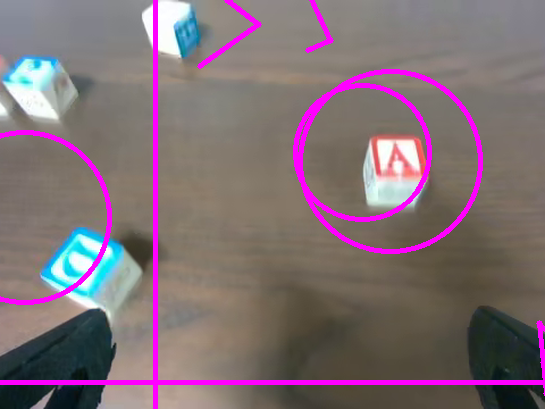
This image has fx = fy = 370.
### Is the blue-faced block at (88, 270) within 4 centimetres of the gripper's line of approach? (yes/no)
no

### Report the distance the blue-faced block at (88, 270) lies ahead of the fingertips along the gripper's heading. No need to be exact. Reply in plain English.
The remaining forward travel before the fingers are even with the blue-faced block at (88, 270) is 7 centimetres.

